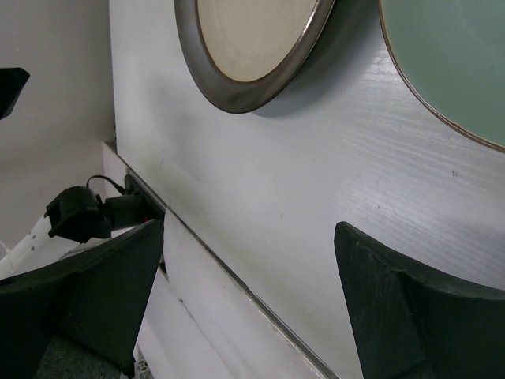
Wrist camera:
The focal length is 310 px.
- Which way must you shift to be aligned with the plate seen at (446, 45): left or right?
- right
